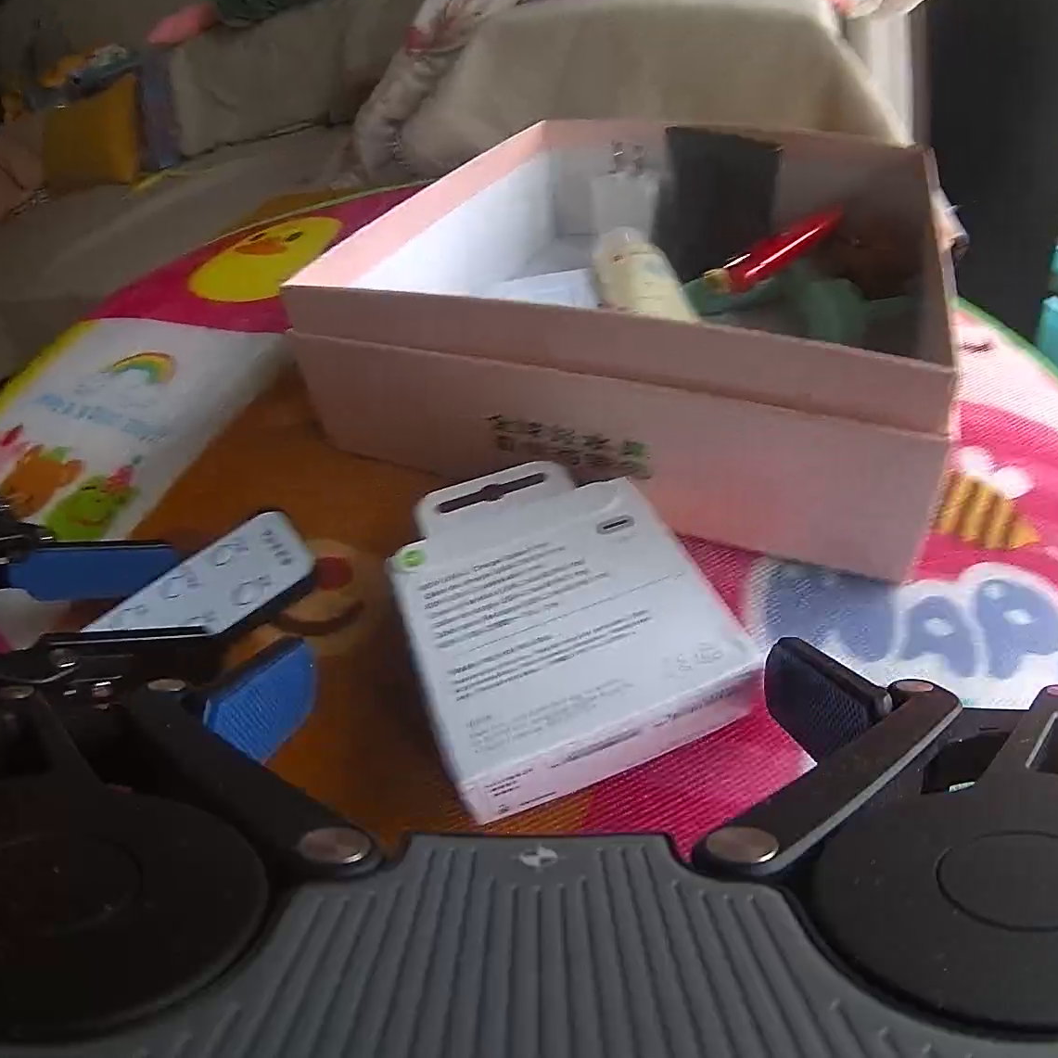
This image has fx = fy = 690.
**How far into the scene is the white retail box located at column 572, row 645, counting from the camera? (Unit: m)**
Around 0.129m.

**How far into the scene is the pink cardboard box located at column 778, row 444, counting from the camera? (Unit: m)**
Around 0.157m.

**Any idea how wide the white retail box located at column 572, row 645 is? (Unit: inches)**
Something like 2.4in.

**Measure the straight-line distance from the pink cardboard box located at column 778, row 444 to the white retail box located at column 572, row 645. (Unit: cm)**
approx 7.0cm

